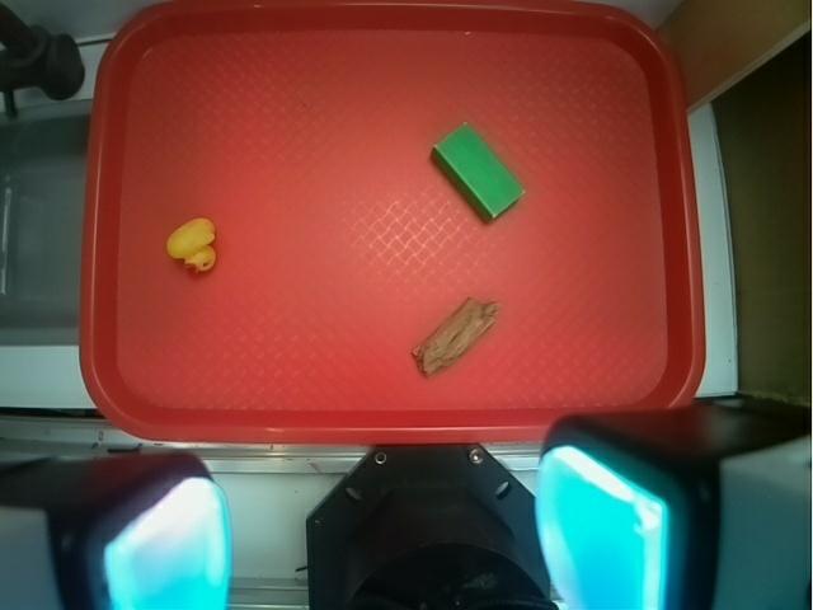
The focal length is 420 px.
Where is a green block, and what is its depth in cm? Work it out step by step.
Pixel: (484, 181)
Endpoints: (447, 137), (506, 207)
Span in the image = sqrt((506 - 447)**2 + (207 - 137)**2) = 92 px
True span ~ 6.5 cm
Depth = focal length * true span / span in the image = 420 * 6.5 / 92 = 29.7 cm
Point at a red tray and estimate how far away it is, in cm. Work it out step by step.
Pixel: (286, 120)
Endpoints: (87, 221), (695, 221)
Span in the image = 695 - 87 = 608 px
True span ~ 43.3 cm
Depth = focal length * true span / span in the image = 420 * 43.3 / 608 = 29.9 cm
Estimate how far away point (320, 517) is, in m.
0.269
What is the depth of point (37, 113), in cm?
30.7
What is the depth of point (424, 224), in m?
0.301
